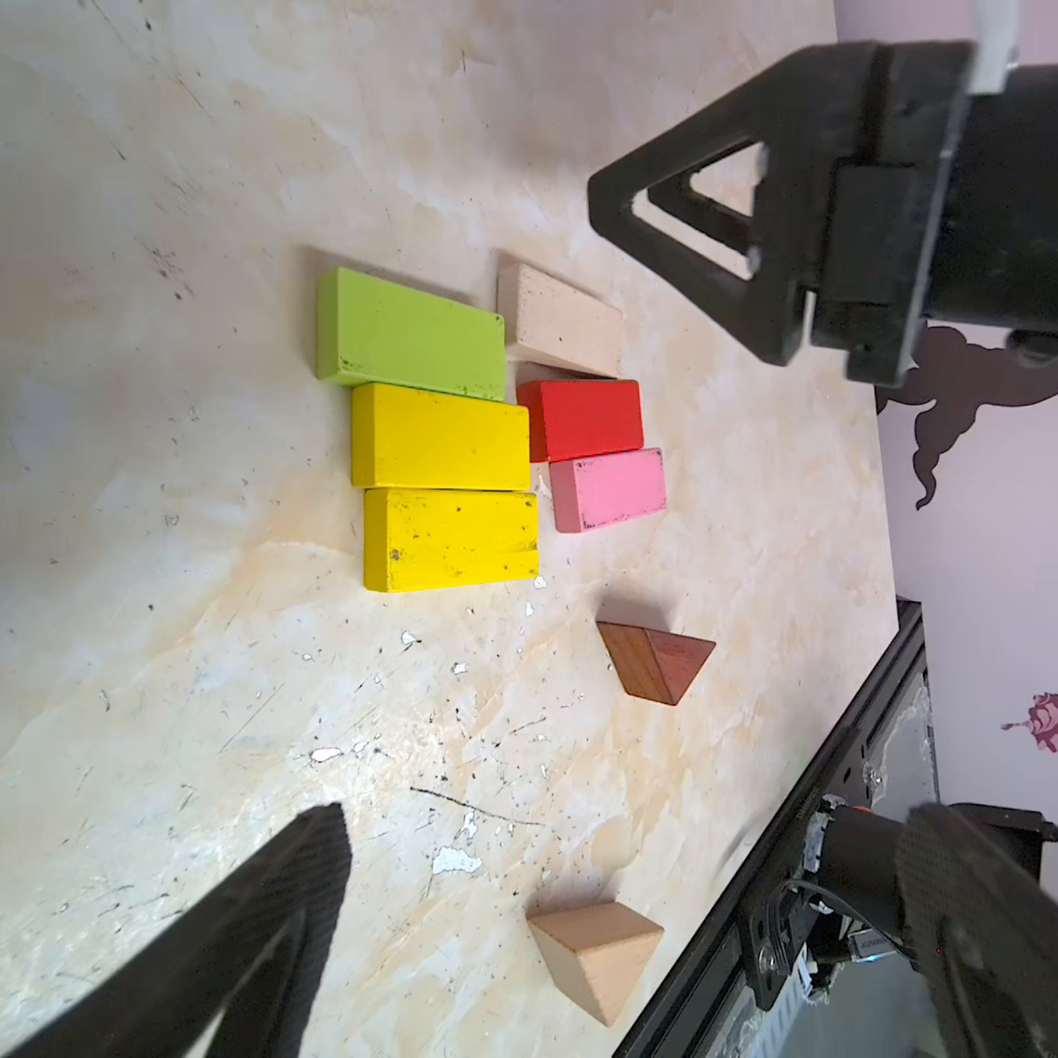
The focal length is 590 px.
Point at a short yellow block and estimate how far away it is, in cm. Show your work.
Pixel: (426, 438)
Endpoints: (352, 435), (528, 439)
Apparent size = sqrt((528 - 352)^2 + (439 - 435)^2) = 176 px
Real size: about 6.1 cm
Depth = focal length * real size / apparent size = 590 * 6.1 / 176 = 20.4 cm
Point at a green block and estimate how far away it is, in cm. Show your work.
Pixel: (396, 336)
Endpoints: (317, 324), (504, 342)
Apparent size = sqrt((504 - 317)^2 + (342 - 324)^2) = 188 px
Real size: about 6.0 cm
Depth = focal length * real size / apparent size = 590 * 6.0 / 188 = 18.8 cm
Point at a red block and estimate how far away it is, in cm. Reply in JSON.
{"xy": [584, 416], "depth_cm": 24.4}
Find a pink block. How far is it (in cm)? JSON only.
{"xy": [607, 490], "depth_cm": 25.4}
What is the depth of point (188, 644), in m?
0.152
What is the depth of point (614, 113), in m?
0.281
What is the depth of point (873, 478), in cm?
55.9
